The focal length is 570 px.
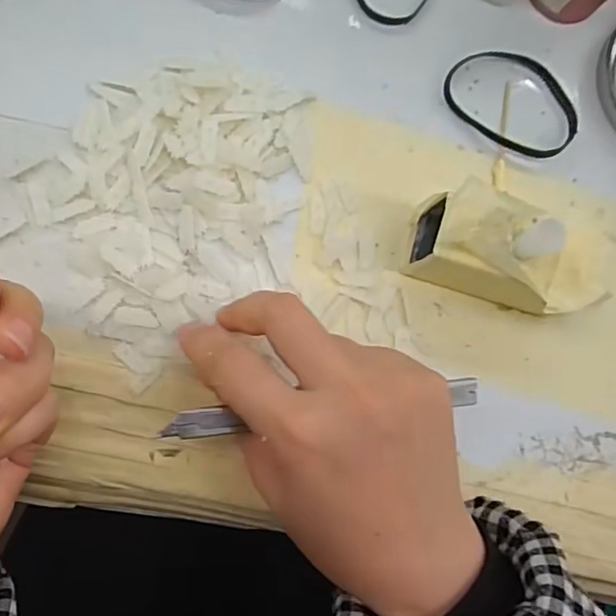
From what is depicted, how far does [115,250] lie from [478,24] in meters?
0.217

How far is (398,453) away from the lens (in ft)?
0.642

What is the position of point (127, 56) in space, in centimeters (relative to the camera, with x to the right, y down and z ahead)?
(-8.4, -11.2, 27.0)

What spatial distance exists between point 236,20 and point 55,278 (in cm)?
14.9

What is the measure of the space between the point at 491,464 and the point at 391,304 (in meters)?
0.092

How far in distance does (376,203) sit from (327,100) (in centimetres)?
5.4

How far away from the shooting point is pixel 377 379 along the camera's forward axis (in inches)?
7.75

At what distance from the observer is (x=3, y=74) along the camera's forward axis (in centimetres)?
25.3

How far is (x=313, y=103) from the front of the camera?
292 mm

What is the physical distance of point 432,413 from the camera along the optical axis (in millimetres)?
210

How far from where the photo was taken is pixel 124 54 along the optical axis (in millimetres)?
270

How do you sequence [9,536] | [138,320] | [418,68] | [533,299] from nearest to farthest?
[138,320] < [533,299] < [418,68] < [9,536]

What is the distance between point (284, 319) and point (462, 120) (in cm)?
16.8

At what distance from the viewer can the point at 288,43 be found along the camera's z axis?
295mm

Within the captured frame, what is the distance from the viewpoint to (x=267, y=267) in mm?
267

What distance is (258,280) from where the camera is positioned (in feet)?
0.870

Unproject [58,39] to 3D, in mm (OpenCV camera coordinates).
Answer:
(-114, -118, 262)

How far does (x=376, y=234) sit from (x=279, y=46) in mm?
100

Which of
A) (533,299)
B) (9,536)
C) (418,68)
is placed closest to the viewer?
(533,299)

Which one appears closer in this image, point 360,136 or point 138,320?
point 138,320

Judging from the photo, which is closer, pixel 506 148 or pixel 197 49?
pixel 197 49

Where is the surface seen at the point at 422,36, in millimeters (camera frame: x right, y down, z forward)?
(52, -129, 318)

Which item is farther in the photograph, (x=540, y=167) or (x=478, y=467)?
(x=540, y=167)
